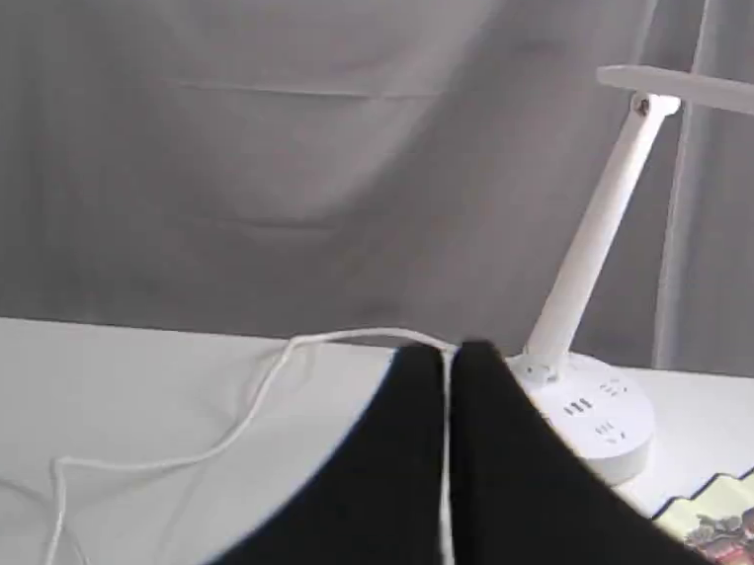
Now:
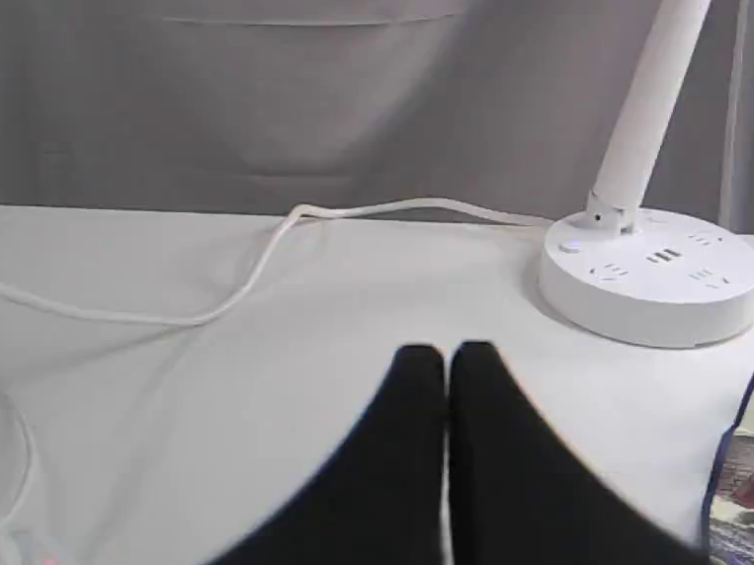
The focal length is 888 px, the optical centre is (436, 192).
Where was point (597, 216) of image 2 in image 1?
[529, 369]
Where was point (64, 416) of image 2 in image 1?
[110, 544]
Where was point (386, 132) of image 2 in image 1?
[368, 192]
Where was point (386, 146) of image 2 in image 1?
[367, 205]
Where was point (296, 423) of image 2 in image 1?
hidden
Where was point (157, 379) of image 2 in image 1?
[178, 510]
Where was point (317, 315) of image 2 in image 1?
[302, 449]
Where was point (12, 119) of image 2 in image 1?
[24, 163]
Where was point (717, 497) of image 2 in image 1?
out of view
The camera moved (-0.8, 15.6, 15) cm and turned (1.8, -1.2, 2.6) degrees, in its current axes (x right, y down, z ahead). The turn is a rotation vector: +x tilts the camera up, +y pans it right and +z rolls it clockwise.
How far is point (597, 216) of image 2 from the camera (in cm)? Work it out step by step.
Match in image 1: (529, 369)
Lens distortion: small
Corrected for the turn = (529, 369) rotated by (-1.8, 1.2, -2.6) degrees = (557, 394)
Shift in y = 394 - 216 = 178 px
Pixels from centre = 394 - 192 = 202 px
Depth = (focal length × move down - pixels from centre × move ahead) / shift = (888 × 15.6 - 202 × 15) / 178 = (13852.8 - 3030) / 178 = 10822.8 / 178 = 60.8 cm
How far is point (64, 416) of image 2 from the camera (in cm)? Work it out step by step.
Match in image 1: (110, 544)
Lens distortion: small
Corrected for the turn = (110, 544) rotated by (-1.8, 1.2, -2.6) degrees = (144, 588)
Shift in y = 588 - 416 = 172 px
Pixels from centre = 588 - 192 = 396 px
Depth = (focal length × move down - pixels from centre × move ahead) / shift = (888 × 15.6 - 396 × 15) / 172 = (13852.8 - 5940) / 172 = 7912.8 / 172 = 46.0 cm
